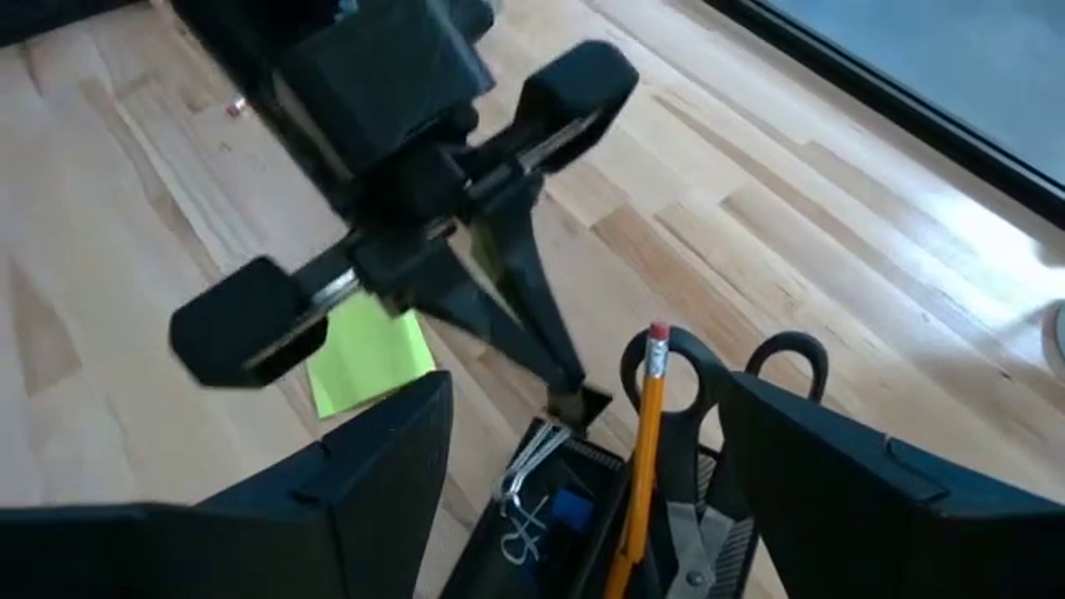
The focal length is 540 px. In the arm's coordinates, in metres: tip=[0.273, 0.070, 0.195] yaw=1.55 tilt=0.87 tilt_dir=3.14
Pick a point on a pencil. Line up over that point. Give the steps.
Pencil: at (634, 534)
Going straight down, the gripper lands at: (570, 521)
Error right in the image ≈ 0.023 m
Error up in the image ≈ -0.013 m
Image right, in the arm's axes = (cos(yaw), sin(yaw)) = (cos(1.55), sin(1.55)) = (0.021, 1.000)
Image up, in the arm's axes = (-sin(yaw), cos(yaw)) = (-1.000, 0.021)
Move = error right × image right + error up × image up = 0.023 × (0.021, 1.000) + (-0.013) × (-1.000, 0.021) = (0.013, 0.023) m
New position = tip + move = (0.273, 0.070) + (0.013, 0.023) = (0.286, 0.093) m
Length of the move = √(0.013² + 0.023²) = 0.026 m
Already lined up (within 0.02 m)? 0.026 ≥ 0.02, so no
